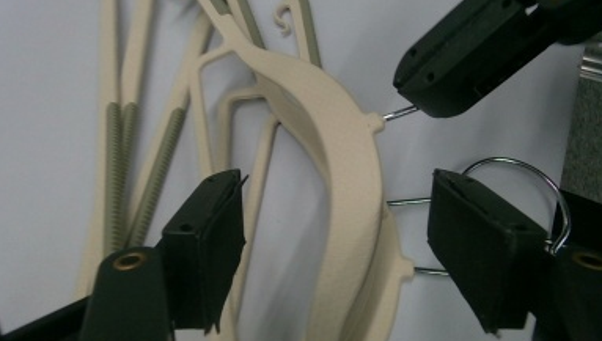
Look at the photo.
> camera to pixel column 189, row 319 distance pls
No need to be exact.
About 3in.
> Between pixel column 189, row 319 and pixel column 532, row 172, how far is it? No need to be exact.
About 6in.
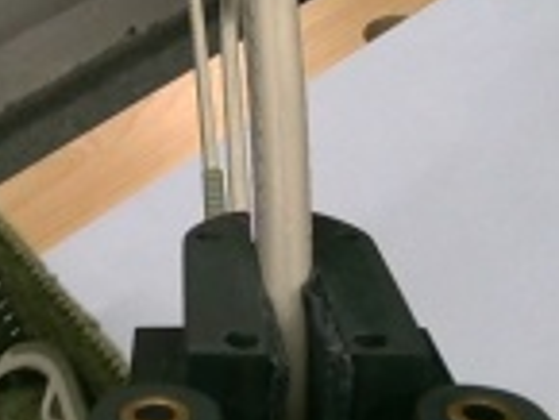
> camera to pixel column 167, row 190 distance pls
No need to be exact.
About 21in.
> Between pixel column 503, row 267 and pixel column 356, row 202, how far is it? No need to be exact.
About 4in.
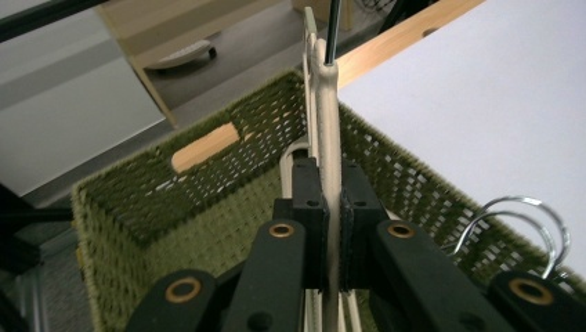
> camera to the basket at column 140, row 208 distance pls
No need to be exact.
About 13in.
> Between pixel column 6, row 244 and the basket at column 140, row 208, how far is it? No need to be exact.
About 45in.
